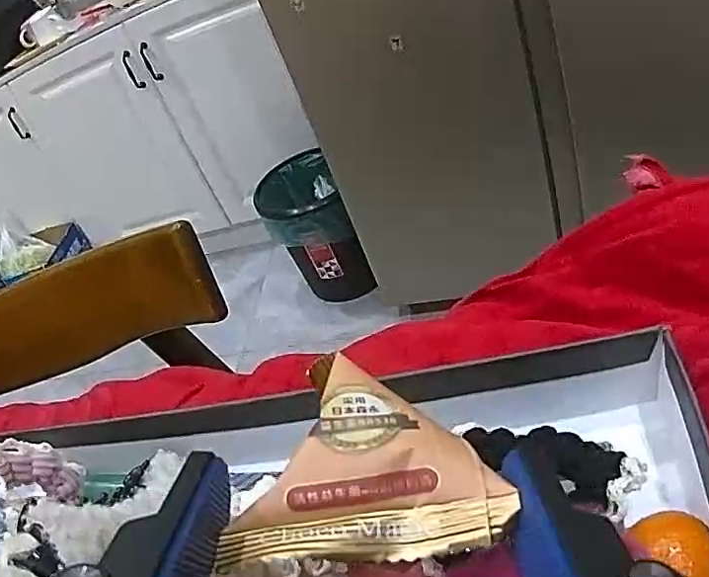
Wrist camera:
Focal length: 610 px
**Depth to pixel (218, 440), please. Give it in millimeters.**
about 235 millimeters

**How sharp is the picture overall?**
Somewhat soft and grainy

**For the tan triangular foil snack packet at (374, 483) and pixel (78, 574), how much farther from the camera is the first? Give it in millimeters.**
about 40 millimeters

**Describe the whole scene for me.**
A gripper with blue-lined jaws holds a tan and gold triangular packet over an open box with a white interior, which contains fuzzy and knotted items and an orange round fruit. The box rests on red fabric. Behind it are a wooden chair, white cabinets with dark handles, a dark bin with a green liner and a large grey-brown appliance or cabinet.

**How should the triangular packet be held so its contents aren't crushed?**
Gently, with a light squeeze

